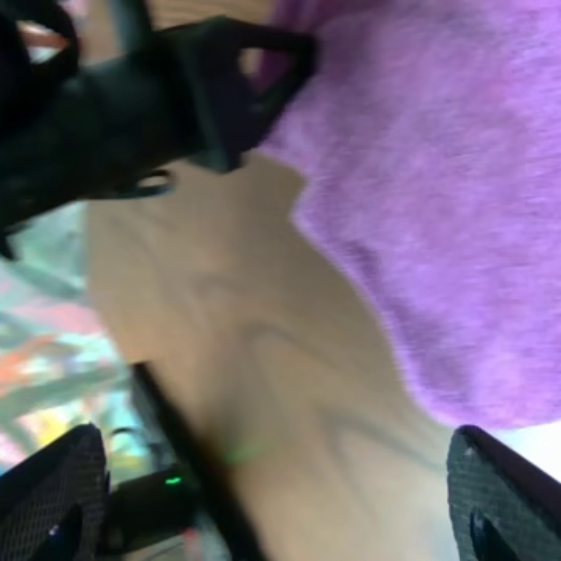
(1) The purple cloth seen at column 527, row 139 closer than 300 mm to the fingertips?
A. No
B. Yes
Solution: B
